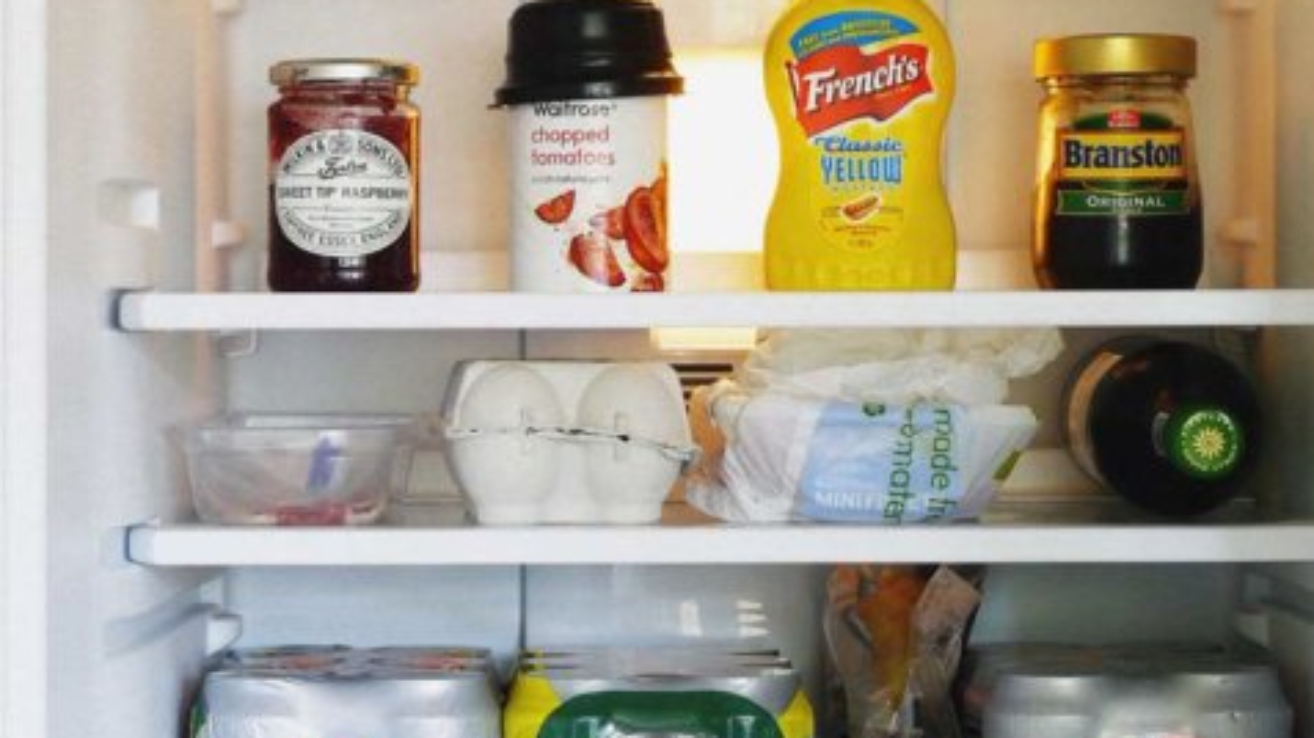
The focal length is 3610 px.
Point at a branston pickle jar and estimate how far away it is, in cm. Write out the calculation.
Position in the image: (1117, 163)
Opposite edges: (1114, 34), (1119, 287)
Apparent size = √((1119 - 1114)² + (287 - 34)²) = 253 px
Real size ≈ 10.8 cm
Distance = focal length × real size / apparent size = 3610 × 10.8 / 253 = 154.1 cm
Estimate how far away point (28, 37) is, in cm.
139.8
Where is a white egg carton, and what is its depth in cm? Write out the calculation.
Position in the image: (566, 439)
Opposite edges: (447, 436), (690, 441)
Apparent size = √((690 - 447)² + (441 - 436)²) = 243 px
Real size ≈ 10.2 cm
Distance = focal length × real size / apparent size = 3610 × 10.2 / 243 = 151.5 cm
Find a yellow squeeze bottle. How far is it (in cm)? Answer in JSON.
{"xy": [860, 122], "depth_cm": 152.9}
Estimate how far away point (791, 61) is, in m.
1.54
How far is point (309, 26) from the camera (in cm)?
167.2
